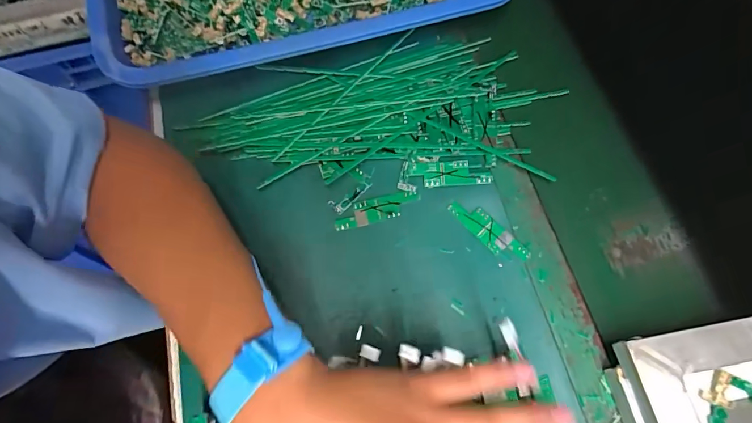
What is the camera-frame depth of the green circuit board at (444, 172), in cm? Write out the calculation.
Edges: (406, 175), (490, 172)
True size parallel to the image plane ≈ 8.1 cm
Apparent size = sqrt((490 - 406)^2 + (175 - 172)^2) = 84 px
Focal length ≈ 410 px
Distance from the camera = focal length * true size / apparent size = 410 * 8.1 / 84 = 39.5 cm
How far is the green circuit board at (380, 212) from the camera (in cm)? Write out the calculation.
Edges: (335, 220), (418, 199)
True size parallel to the image plane ≈ 8.0 cm
Apparent size = sqrt((418 - 335)^2 + (220 - 199)^2) = 86 px
Distance from the camera = focal length * true size / apparent size = 410 * 8.0 / 86 = 38.1 cm
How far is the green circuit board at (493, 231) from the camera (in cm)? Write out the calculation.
Edges: (456, 202), (521, 259)
True size parallel to the image plane ≈ 7.9 cm
Apparent size = sqrt((521 - 456)^2 + (259 - 202)^2) = 86 px
Distance from the camera = focal length * true size / apparent size = 410 * 7.9 / 86 = 37.7 cm
